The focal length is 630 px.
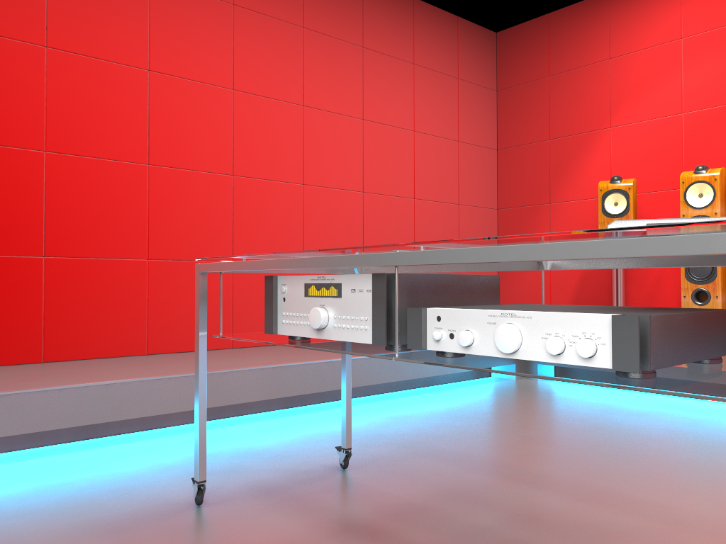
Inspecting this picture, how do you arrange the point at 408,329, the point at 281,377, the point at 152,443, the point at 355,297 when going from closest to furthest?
the point at 408,329
the point at 355,297
the point at 152,443
the point at 281,377

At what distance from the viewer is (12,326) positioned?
287cm

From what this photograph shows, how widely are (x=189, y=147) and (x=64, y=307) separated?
108 cm

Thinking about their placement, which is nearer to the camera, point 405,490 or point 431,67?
point 405,490

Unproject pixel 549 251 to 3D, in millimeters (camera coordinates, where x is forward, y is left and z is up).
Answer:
(908, -270, 29)

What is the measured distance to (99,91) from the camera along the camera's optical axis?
3.15 m

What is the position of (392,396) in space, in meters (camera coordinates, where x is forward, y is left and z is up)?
(3.48, -0.16, -0.69)

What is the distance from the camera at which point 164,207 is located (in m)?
3.36

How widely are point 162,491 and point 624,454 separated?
1596 millimetres

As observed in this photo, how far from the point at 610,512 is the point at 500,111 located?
412 cm

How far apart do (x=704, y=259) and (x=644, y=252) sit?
21.2 inches

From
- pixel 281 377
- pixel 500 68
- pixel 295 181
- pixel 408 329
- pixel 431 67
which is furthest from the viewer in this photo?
pixel 500 68

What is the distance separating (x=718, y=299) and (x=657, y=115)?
57.3 inches

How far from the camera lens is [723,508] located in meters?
1.73

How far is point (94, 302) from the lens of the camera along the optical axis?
10.2 feet

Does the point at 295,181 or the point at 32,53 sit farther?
the point at 295,181

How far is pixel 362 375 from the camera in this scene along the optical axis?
10.5 ft

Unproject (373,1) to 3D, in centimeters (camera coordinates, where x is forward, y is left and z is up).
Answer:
(439, -8, 189)

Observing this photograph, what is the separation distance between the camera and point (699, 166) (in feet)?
11.7

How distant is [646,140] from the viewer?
434 cm

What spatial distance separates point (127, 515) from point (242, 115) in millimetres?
2547

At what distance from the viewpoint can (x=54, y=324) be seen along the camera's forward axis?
2.99m

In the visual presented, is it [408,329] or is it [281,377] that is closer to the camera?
[408,329]
